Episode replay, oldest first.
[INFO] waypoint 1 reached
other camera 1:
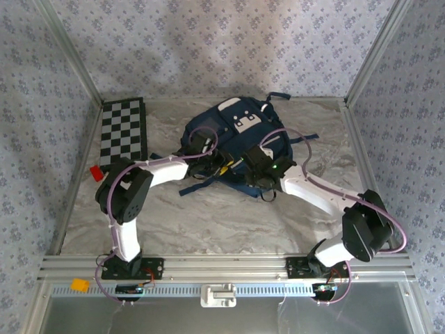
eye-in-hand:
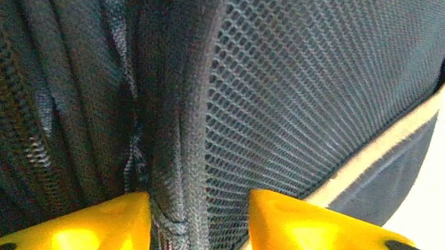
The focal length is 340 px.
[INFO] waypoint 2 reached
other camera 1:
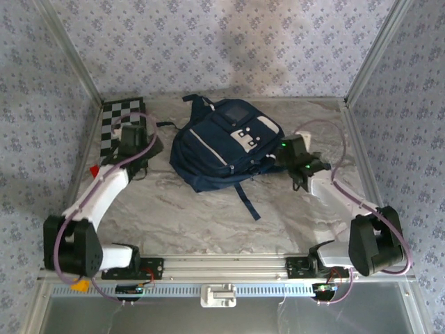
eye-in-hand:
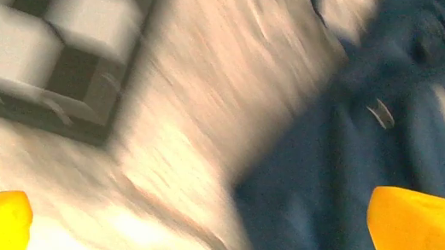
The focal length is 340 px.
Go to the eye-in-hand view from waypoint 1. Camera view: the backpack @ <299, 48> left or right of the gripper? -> right
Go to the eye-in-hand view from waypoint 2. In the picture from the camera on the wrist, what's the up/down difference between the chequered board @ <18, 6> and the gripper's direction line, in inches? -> up: 1.0
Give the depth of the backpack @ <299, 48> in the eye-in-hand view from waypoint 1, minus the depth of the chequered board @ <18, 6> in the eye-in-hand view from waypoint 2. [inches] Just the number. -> -4.4
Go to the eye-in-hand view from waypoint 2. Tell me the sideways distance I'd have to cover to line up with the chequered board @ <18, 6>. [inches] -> left: 4.1
